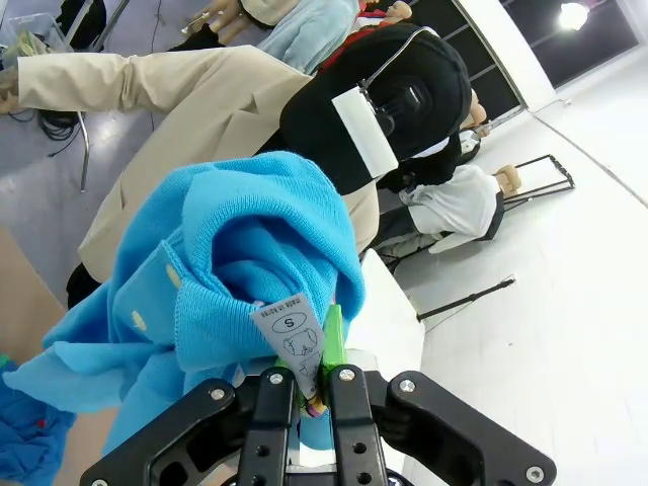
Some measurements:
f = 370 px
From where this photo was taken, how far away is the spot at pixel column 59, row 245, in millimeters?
About 1360 mm

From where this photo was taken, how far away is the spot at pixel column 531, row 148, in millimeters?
About 3372 mm

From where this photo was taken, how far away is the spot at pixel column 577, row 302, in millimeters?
About 1732 mm

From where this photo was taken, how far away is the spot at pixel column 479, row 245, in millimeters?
About 2817 mm

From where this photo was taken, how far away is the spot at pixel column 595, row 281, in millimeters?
About 1717 mm

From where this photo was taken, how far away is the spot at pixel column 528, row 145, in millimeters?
About 3453 mm

